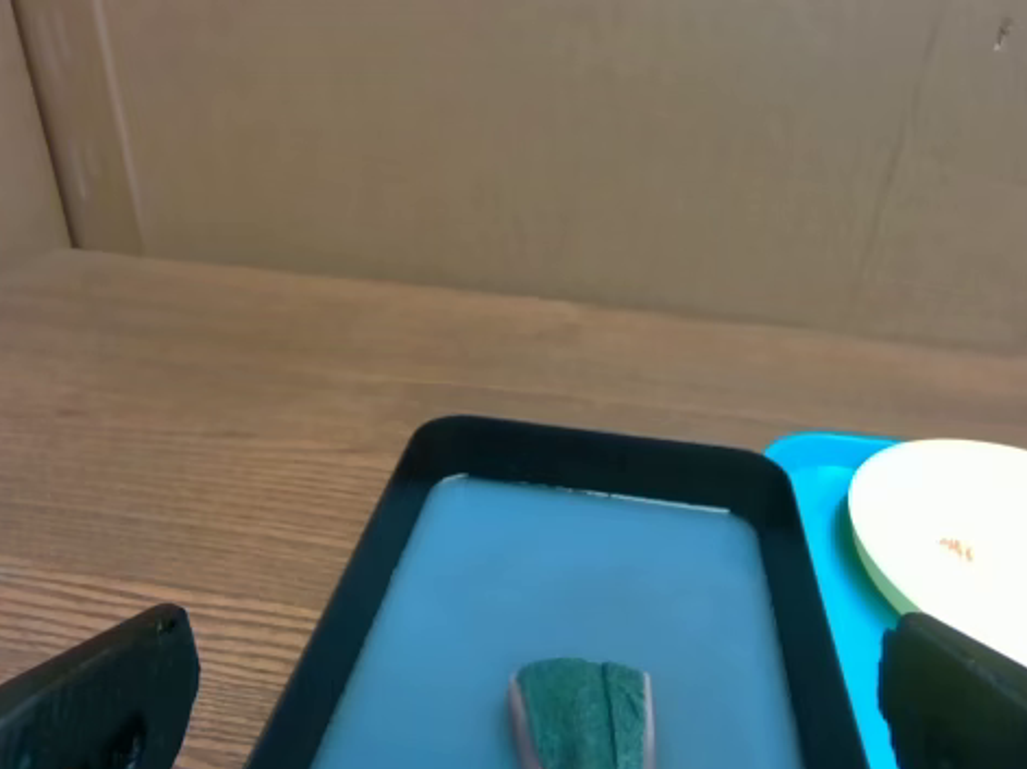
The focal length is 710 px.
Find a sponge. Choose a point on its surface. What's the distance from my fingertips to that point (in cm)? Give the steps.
Where the fingertips would meet: at (535, 644), depth ~ 9.5 cm
Sponge: at (583, 719), depth ~ 23.7 cm
Forward = object depth - fingertip depth = 23.7 - 9.5 = 14.2 cm
Right of the fingertips ~ 1.5 cm
Down from the fingertips ~ 7.6 cm
Total distance = sqrt(forward**2 + right**2 + down**2) = sqrt(14.2**2 + 1.5**2 + 7.6**2) = 16.2 cm
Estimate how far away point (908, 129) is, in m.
0.514
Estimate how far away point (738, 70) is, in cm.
51.1
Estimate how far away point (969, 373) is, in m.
0.540
